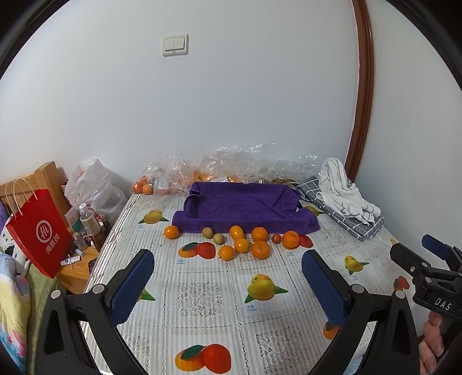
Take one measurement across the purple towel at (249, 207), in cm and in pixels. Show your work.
True span ≈ 35.0 cm
Edge pixels: (183, 207), (307, 208)
Span in the image = √((307 − 183)² + (208 − 207)²) = 124 px
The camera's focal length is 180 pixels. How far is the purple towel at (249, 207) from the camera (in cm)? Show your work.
Distance = focal length × true span ÷ span in the image = 180 × 35.0 ÷ 124 = 50.8 cm
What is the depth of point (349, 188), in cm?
48.2
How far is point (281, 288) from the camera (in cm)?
30.3
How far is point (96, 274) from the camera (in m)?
0.283
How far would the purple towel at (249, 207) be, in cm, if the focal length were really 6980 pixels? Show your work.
Distance = focal length × true span ÷ span in the image = 6980 × 35.0 ÷ 124 = 1970.2 cm
